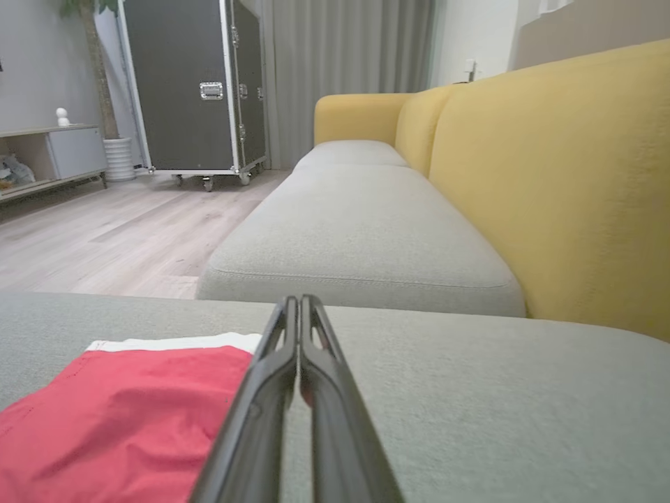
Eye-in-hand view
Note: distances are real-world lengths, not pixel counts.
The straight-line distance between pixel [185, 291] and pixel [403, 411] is 107.2 cm.
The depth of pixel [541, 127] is 64.8 cm.
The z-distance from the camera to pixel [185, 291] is 115.2 cm.
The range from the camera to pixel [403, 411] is 24.6 cm.
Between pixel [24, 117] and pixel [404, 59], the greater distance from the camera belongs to pixel [404, 59].
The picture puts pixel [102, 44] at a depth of 288.6 cm.
